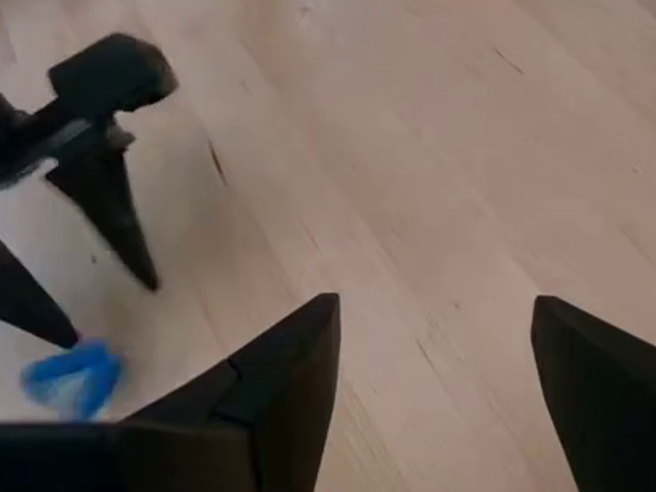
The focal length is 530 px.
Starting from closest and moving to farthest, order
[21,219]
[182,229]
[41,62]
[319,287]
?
[319,287] < [182,229] < [21,219] < [41,62]

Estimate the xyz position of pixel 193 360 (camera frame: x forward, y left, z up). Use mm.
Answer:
(271, 65, -56)

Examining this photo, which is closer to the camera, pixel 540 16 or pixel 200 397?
pixel 200 397

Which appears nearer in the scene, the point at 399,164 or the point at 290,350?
the point at 290,350

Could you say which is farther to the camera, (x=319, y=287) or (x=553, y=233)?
(x=319, y=287)

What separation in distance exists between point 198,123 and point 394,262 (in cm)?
15.4

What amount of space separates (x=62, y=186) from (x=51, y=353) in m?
0.101

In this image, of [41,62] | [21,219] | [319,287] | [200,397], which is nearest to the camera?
[200,397]

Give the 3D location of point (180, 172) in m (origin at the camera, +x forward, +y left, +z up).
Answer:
(0.316, 0.084, 0.043)

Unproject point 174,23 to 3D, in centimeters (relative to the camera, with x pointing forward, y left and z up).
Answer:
(36.3, 10.2, 15.0)

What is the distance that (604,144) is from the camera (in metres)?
0.237

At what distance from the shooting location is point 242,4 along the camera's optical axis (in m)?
0.350

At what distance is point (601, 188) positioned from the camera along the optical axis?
0.757 ft

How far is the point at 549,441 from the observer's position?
204 mm

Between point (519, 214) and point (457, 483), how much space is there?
0.121 m

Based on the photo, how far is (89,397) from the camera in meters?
0.270

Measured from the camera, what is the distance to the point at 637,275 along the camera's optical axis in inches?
8.38

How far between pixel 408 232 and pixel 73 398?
18.1 cm

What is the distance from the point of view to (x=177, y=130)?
0.329 metres

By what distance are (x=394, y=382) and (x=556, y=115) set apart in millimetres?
153

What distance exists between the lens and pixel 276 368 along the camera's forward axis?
0.240 ft

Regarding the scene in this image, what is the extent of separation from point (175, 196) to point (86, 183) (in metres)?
0.064

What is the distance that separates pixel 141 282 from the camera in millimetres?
274
